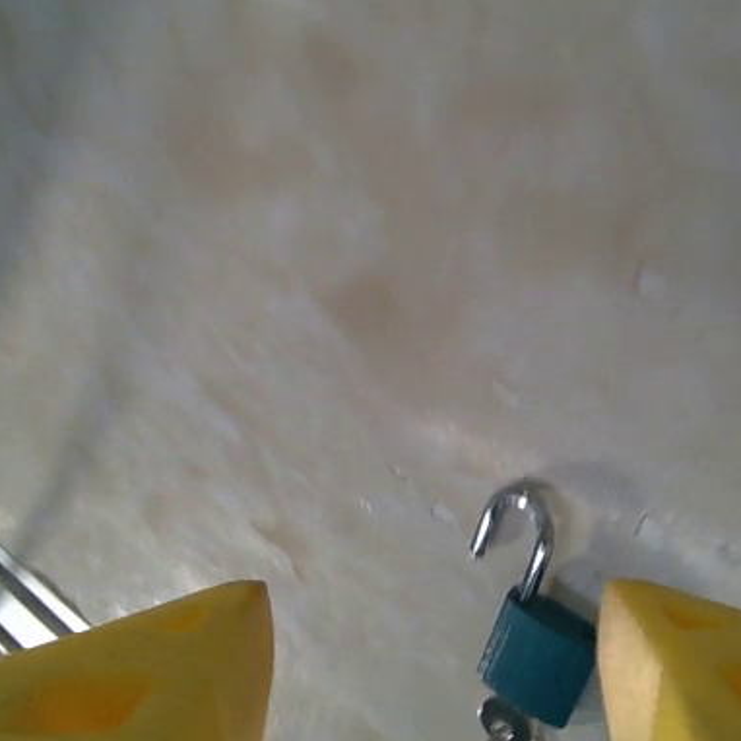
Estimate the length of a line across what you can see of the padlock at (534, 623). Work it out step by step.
Physical size: about 5.5 cm
Edge pixels: (527, 481), (539, 719)
Apparent size = sqrt((539 - 527)^2 + (719 - 481)^2) = 238 px
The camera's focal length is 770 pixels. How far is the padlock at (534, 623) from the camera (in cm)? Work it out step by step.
Distance from the camera = focal length * physical size / apparent size = 770 * 5.5 / 238 = 17.8 cm
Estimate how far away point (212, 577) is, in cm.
25.3
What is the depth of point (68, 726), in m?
0.069
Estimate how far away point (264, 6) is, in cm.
21.5
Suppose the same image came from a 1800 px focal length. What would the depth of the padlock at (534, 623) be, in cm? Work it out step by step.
Distance from the camera = focal length * physical size / apparent size = 1800 * 5.5 / 238 = 41.6 cm
